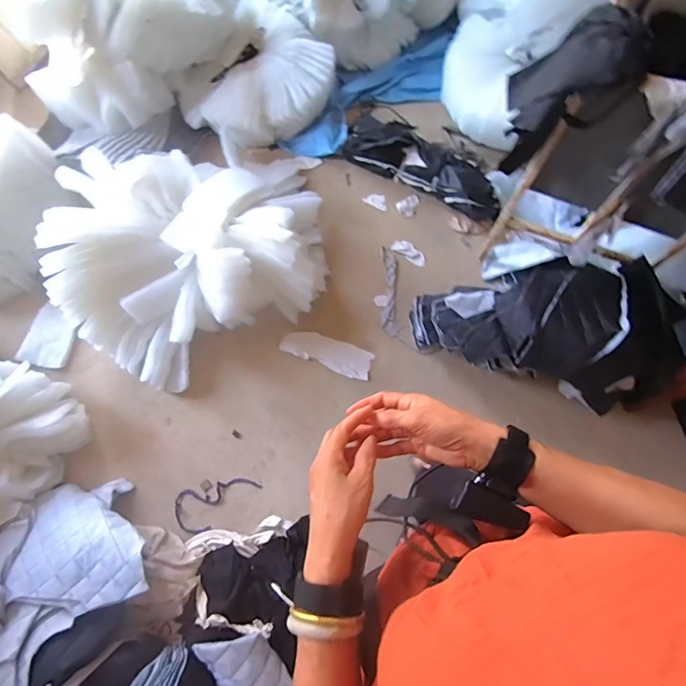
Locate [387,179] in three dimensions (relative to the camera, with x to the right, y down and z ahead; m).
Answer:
(0.159, -0.584, 1.583)

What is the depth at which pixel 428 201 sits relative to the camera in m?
1.57

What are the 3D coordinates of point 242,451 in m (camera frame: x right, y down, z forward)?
(-0.309, 0.334, 1.325)

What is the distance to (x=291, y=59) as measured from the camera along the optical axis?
4.850 ft

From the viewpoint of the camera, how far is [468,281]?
1.49 metres

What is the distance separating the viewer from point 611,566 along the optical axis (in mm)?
265

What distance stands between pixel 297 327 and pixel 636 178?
3.181 feet

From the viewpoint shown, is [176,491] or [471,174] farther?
[471,174]

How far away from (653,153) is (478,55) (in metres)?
0.88

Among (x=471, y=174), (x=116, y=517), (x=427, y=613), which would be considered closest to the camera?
(x=427, y=613)

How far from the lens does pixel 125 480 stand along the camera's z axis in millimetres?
1299

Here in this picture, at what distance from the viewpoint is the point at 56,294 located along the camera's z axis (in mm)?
1206

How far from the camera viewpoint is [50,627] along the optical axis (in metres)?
1.01

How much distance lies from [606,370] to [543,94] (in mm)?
686

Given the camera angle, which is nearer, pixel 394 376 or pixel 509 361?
pixel 509 361

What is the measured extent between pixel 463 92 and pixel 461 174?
1.119 feet

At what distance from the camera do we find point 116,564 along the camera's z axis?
1056 mm

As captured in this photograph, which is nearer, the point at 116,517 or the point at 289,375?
the point at 116,517

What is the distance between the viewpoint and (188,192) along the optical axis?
1.28 m

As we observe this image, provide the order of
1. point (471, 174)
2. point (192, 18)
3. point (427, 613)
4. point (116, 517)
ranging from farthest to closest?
1. point (471, 174)
2. point (192, 18)
3. point (116, 517)
4. point (427, 613)

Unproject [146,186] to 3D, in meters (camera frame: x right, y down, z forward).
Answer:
(-0.558, -0.443, 1.243)

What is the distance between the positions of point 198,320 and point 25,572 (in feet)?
2.51

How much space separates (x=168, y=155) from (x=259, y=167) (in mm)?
322
